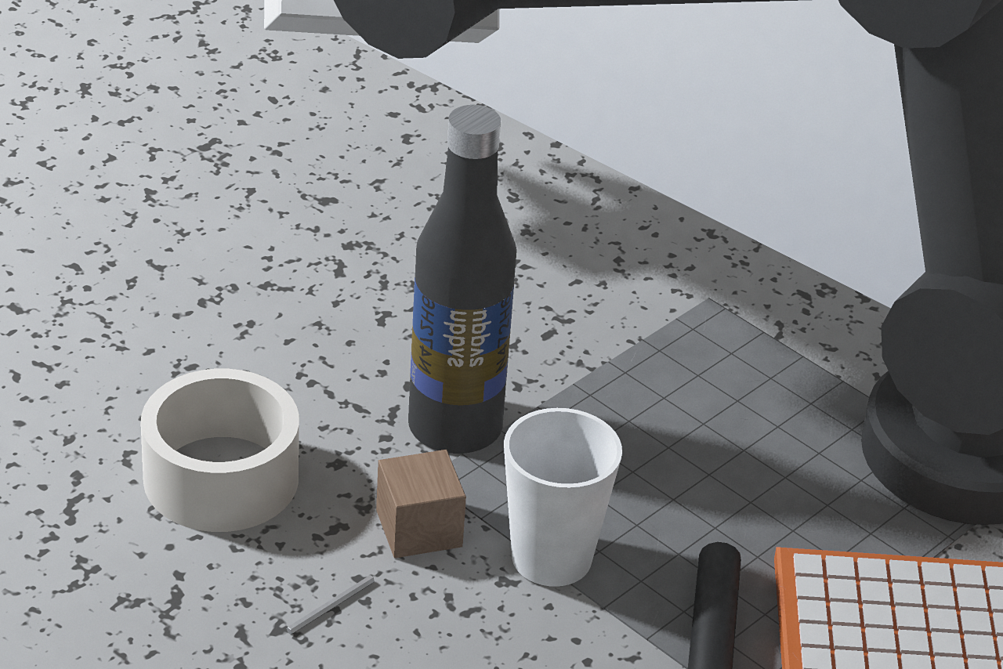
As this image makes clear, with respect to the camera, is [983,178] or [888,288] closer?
[983,178]

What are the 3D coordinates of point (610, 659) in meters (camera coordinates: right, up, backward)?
(0.062, -0.186, -1.410)

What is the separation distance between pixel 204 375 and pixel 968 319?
460mm

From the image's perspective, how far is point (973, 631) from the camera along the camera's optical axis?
1.42 meters

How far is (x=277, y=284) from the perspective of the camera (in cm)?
165.8

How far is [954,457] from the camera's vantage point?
1.51 metres

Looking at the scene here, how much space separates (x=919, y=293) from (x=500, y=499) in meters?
0.28

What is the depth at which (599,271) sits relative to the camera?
1.69 m

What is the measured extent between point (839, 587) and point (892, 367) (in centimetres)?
14.1

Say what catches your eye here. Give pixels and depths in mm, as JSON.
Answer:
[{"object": "cup", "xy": [554, 510], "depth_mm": 1402}, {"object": "bottle", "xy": [463, 296], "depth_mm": 1457}]

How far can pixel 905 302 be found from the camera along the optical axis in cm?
145.6

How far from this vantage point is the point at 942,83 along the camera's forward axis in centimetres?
138.2

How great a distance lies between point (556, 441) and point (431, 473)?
77mm

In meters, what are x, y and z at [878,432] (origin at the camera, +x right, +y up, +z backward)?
(0.233, -0.060, -1.526)

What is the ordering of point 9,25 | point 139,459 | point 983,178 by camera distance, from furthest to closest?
point 9,25 > point 139,459 > point 983,178

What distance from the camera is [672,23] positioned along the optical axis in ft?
6.55

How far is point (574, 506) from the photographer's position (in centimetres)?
140.0

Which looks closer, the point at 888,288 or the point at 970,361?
the point at 970,361
